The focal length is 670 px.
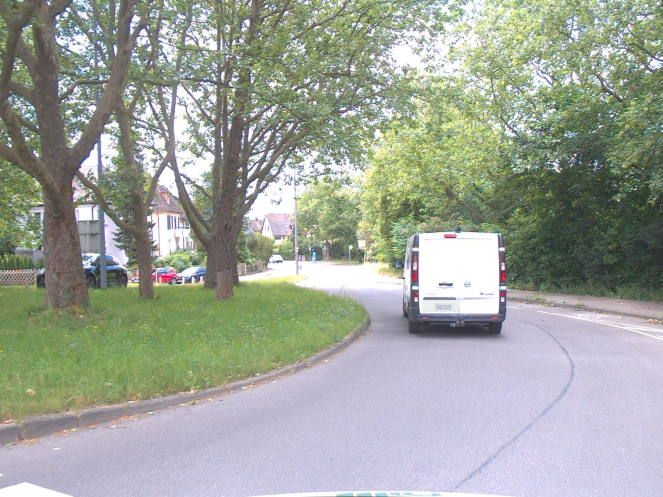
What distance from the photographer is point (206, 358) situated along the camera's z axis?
25.9 feet

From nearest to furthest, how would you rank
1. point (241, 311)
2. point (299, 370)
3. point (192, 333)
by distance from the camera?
point (299, 370), point (192, 333), point (241, 311)

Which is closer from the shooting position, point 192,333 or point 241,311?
point 192,333

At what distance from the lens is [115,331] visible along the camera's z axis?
10.3 meters

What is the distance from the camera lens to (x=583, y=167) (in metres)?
22.9

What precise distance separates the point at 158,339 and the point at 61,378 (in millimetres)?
3583

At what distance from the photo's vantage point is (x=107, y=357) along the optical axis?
7.34 metres

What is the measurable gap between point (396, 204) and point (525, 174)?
23907 millimetres

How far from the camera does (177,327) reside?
1130cm

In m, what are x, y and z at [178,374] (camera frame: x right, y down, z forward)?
(-1.63, 1.29, 7.22)

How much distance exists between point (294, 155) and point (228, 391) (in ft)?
82.1

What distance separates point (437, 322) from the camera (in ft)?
41.1

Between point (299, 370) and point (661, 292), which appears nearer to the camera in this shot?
point (299, 370)

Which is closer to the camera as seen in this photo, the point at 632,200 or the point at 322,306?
the point at 322,306

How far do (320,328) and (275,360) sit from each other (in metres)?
2.47

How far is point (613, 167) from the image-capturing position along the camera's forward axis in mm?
18848

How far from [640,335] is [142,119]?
22.8 metres

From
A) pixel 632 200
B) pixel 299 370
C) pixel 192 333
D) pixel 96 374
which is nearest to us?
pixel 96 374

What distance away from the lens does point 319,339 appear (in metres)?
10.5

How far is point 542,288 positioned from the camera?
25.7 m

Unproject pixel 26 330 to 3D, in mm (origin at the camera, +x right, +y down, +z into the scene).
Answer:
(-4424, 1131, 9875)

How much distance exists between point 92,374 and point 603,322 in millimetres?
12133

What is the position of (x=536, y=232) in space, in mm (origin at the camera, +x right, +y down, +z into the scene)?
(8160, -594, 26308)
